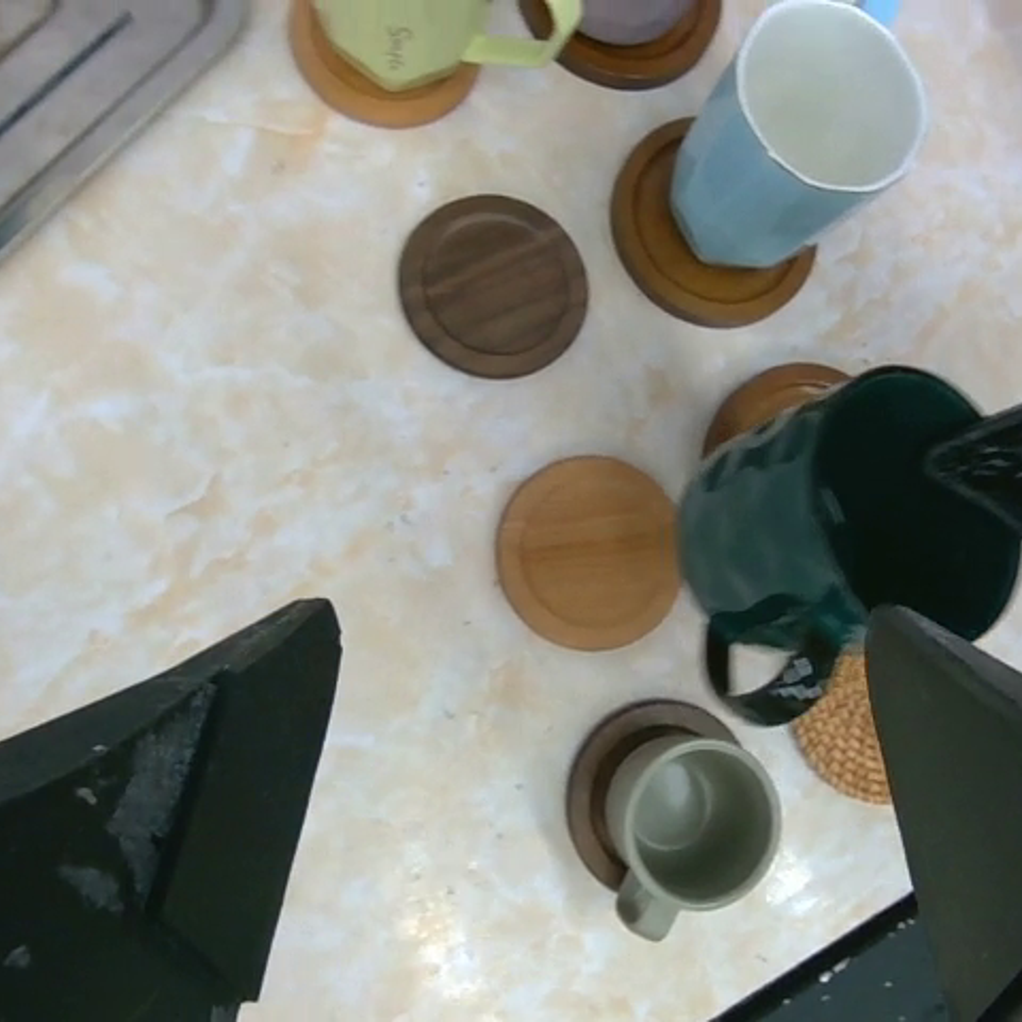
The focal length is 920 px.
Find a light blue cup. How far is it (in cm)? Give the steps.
Pixel: (814, 118)
Opposite edges: (718, 81), (889, 185)
Span in pixels = √((889 - 718)² + (185 - 81)²) = 200 px
Real span ≈ 8.2 cm
Distance = focal length × real span / span in pixels = 920 × 8.2 / 200 = 37.7 cm
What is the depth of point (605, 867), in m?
0.41
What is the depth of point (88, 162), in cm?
39.7
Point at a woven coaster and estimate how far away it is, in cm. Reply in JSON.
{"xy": [839, 744], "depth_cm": 44.5}
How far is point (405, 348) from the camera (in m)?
0.42
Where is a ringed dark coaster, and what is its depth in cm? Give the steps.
Pixel: (495, 292)
Opposite edges: (399, 287), (586, 287)
Span in pixels = 586 - 399 = 187 px
Real span ≈ 8.9 cm
Distance = focal length × real span / span in pixels = 920 × 8.9 / 187 = 43.8 cm
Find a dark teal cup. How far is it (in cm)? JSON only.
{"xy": [788, 590], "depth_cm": 28.3}
